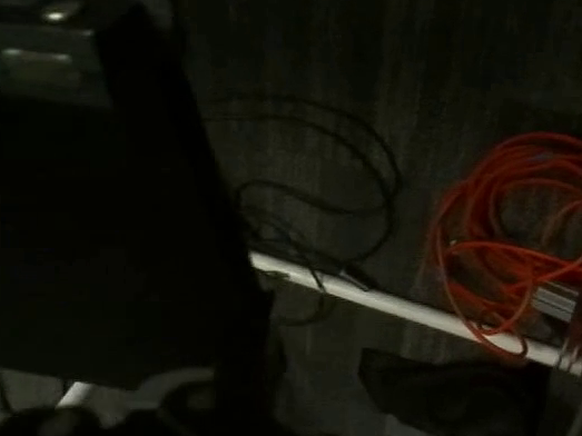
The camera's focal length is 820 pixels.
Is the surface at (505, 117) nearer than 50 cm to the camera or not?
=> no
